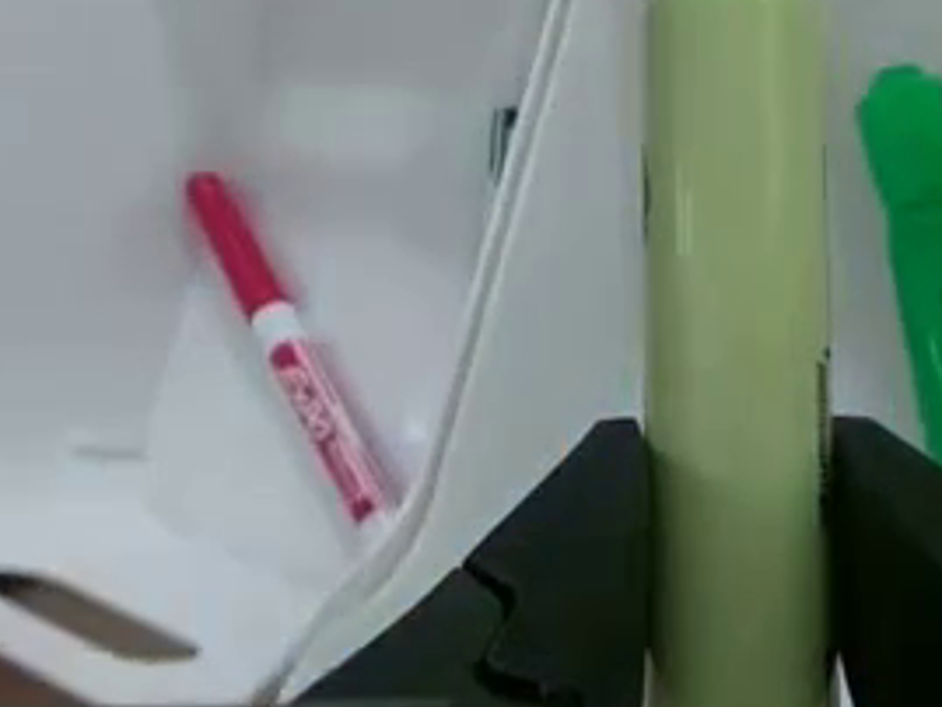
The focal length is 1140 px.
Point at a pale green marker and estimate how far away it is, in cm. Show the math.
Location: (730, 306)
Edges: (647, 279), (829, 277)
Span in pixels = sqrt((829 - 647)**2 + (279 - 277)**2) = 182 px
Actual span ~ 1.6 cm
Depth = focal length * actual span / span in pixels = 1140 * 1.6 / 182 = 10.0 cm
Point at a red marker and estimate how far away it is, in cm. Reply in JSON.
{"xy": [285, 355], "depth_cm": 26.9}
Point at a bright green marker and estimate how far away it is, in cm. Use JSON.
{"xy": [940, 351], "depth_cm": 19.2}
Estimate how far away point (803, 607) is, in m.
0.09
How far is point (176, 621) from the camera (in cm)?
22.7
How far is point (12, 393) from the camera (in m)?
0.26
